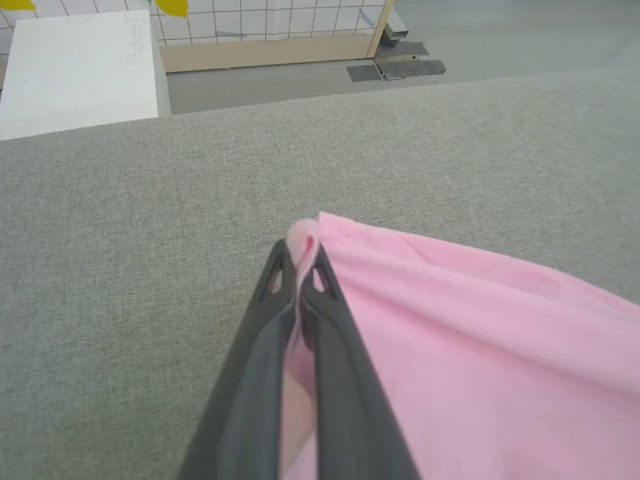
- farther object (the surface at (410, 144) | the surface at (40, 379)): the surface at (410, 144)
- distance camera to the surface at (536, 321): 17.6 cm
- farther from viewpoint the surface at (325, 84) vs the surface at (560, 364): the surface at (325, 84)
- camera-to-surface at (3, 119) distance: 41.2 cm
